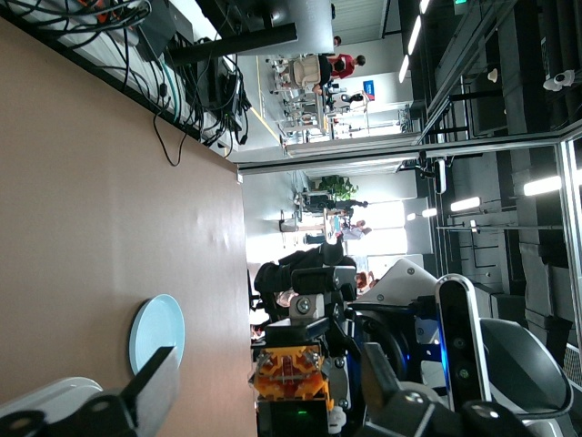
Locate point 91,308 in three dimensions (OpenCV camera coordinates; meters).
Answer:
(-0.326, 0.138, 0.562)

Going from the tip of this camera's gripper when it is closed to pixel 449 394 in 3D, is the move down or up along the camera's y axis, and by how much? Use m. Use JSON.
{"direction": "down", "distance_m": 0.057}

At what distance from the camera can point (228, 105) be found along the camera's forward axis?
1118 mm

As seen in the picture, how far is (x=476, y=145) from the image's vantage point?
1.208m

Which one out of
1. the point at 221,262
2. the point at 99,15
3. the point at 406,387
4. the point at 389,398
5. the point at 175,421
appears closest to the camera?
the point at 389,398

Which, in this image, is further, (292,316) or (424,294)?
(424,294)

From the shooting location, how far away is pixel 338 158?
1276 mm

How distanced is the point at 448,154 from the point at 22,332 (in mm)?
1231

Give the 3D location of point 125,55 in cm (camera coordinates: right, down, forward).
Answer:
(-33.8, -33.5, 70.0)

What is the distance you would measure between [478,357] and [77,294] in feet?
1.797

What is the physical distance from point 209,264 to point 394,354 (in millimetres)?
820

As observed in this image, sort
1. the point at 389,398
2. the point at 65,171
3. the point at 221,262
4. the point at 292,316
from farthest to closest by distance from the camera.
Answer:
the point at 221,262 → the point at 65,171 → the point at 292,316 → the point at 389,398

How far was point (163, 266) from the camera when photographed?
79.4 cm

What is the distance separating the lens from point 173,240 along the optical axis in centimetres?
84.8

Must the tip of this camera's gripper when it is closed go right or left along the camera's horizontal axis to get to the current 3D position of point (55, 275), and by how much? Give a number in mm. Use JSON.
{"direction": "left", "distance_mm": 331}

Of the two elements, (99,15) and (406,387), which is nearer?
(406,387)

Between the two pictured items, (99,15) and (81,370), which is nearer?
(81,370)

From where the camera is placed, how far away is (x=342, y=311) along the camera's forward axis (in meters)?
0.315

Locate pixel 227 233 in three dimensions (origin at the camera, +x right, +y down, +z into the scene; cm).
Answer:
(-23.1, 3.9, 123.6)

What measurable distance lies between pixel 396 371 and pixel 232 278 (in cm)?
98.5

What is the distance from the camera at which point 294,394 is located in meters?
0.229

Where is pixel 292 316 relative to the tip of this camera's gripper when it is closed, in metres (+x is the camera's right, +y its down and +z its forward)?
(0.009, 0.015, 0.126)

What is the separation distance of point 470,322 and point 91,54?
0.703 meters

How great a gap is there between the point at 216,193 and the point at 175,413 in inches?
25.61

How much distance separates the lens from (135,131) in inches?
28.67

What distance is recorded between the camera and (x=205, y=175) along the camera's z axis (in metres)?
1.085

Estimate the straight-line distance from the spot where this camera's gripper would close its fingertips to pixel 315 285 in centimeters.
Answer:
14.6
